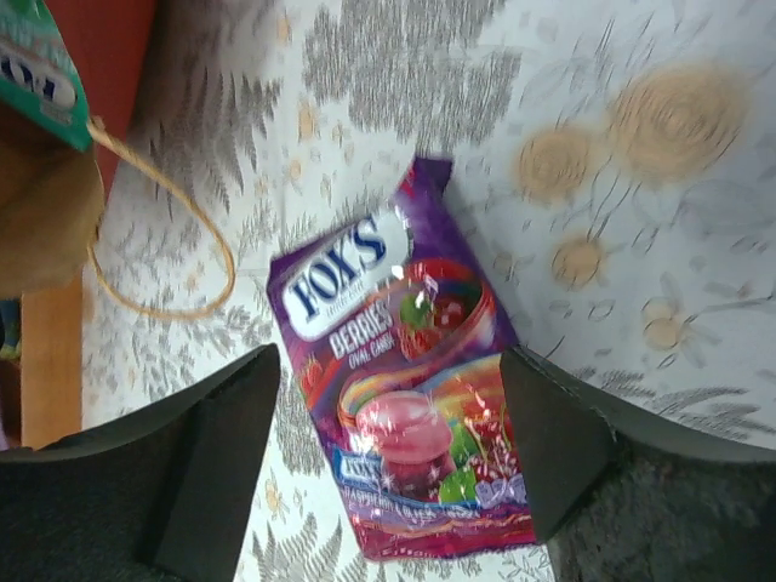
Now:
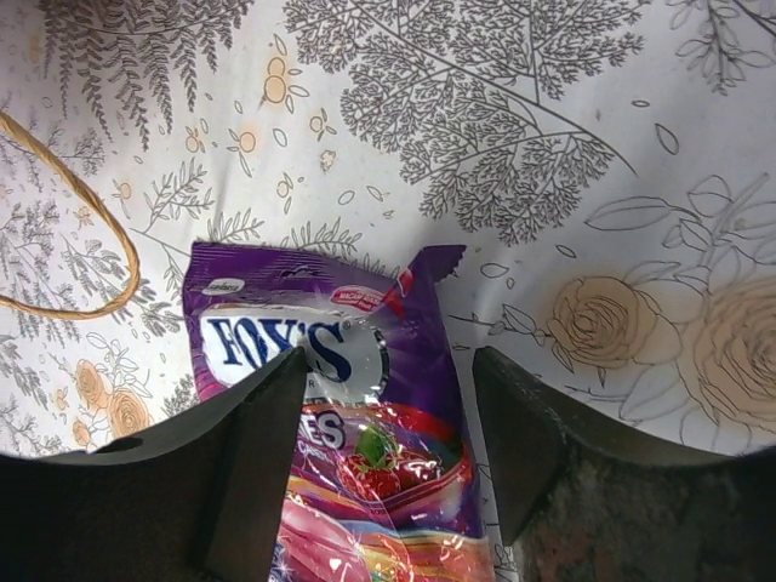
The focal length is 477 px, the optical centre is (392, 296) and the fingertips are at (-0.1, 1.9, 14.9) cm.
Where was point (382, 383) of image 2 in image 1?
[410, 250]
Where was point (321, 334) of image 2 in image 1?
[362, 231]
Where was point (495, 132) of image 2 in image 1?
[447, 77]
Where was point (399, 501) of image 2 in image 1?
[447, 347]
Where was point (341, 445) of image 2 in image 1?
[392, 322]
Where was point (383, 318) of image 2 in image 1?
[400, 199]
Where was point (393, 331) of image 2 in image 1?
[408, 206]
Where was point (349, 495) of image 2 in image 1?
[414, 363]
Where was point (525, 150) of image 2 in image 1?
[469, 78]
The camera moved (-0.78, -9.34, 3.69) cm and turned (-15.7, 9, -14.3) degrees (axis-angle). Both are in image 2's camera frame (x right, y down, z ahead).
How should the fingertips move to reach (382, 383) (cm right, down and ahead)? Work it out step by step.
In image 1: (410, 250)
Lens distortion: small
Without the rotation = (410, 250) rotated by (15.7, -9, 14.3) degrees = (363, 108)
Disparity in y = 108 − 383 = -275 px
Pixels from centre = 108 − 296 = -188 px
Depth = (focal length × move down − pixels from centre × move ahead) ÷ disparity = (477 × (-9.34) − (-188) × 3.69) ÷ (-275) = (-4455.18 − (-693.72)) ÷ (-275) = -3761.46 ÷ (-275) = 13.7 cm
Right of the camera = (x − centre x) × depth ÷ focal length = (382 − 392) × 13.7 ÷ 477 = -0.3 cm
Down from the camera = (y − centre y) × depth ÷ focal length = (383 − 296) × 13.7 ÷ 477 = 2.5 cm
Offset = (right, down, depth) − fingertips = (-0.3, 2.5, 13.7) − (-0.1, 1.9, 14.9) = (-0.2, 0.6, -1.2) cm
Would closing now pinch that exact spot? yes
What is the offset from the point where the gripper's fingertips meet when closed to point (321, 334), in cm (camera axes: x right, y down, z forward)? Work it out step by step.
In image 1: (362, 231)
Lens distortion: small
Without the rotation = (362, 231) rotated by (15.7, -9, 14.3) degrees = (316, 71)
Disparity in y = 71 − 334 = -263 px
Pixels from centre = 71 − 296 = -225 px
Depth = (focal length × move down − pixels from centre × move ahead) ÷ disparity = (477 × (-9.34) − (-225) × 3.69) ÷ (-263) = (-4455.18 − (-830.25)) ÷ (-263) = -3624.93 ÷ (-263) = 13.8 cm
Right of the camera = (x − centre x) × depth ÷ focal length = (321 − 392) × 13.8 ÷ 477 = -2.1 cm
Down from the camera = (y − centre y) × depth ÷ focal length = (334 − 296) × 13.8 ÷ 477 = 1.1 cm
Offset = (right, down, depth) − fingertips = (-2.1, 1.1, 13.8) − (-0.1, 1.9, 14.9) = (-2.0, -0.8, -1.1) cm
Would closing now pinch that exact spot? maybe
